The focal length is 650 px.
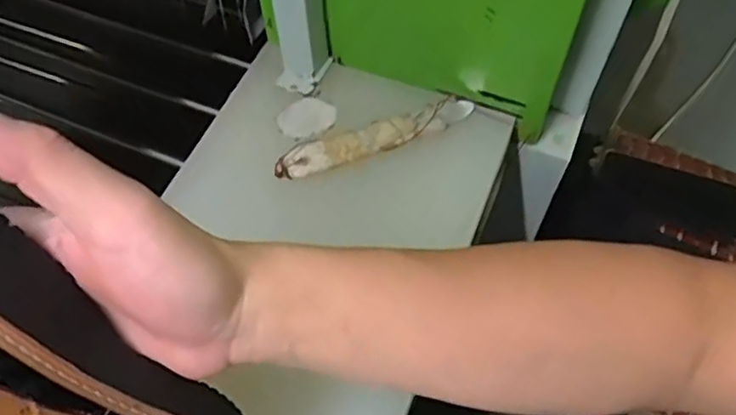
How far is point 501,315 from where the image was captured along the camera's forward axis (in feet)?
0.99

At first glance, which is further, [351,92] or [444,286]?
[351,92]

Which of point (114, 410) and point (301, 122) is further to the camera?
point (301, 122)

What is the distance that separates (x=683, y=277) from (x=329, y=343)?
0.18m

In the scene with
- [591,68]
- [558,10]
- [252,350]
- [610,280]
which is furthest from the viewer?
[591,68]

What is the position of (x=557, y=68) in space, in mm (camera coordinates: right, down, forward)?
(146, -107, 498)

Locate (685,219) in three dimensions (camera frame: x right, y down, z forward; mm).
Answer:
(350, 14, 713)

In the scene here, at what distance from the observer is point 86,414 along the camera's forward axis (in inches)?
10.25

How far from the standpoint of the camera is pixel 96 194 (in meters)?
0.23

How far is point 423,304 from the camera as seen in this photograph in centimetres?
29.5

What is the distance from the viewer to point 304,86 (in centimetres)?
56.5

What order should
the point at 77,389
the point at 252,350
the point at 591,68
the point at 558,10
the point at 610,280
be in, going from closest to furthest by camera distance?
the point at 77,389 < the point at 252,350 < the point at 610,280 < the point at 558,10 < the point at 591,68

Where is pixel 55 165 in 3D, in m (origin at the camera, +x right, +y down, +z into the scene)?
(-0.105, -0.014, 0.218)

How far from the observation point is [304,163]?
512 millimetres

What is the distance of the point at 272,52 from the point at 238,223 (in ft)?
0.53

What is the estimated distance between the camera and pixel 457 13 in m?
0.49

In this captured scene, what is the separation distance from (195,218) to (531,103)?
0.29 metres

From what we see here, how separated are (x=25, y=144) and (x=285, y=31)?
1.127 ft

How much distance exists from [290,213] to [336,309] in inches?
11.10

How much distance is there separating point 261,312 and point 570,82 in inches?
15.06

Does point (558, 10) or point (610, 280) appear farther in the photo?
point (558, 10)

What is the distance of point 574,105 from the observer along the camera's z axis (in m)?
0.57

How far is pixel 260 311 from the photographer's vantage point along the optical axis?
0.28 meters
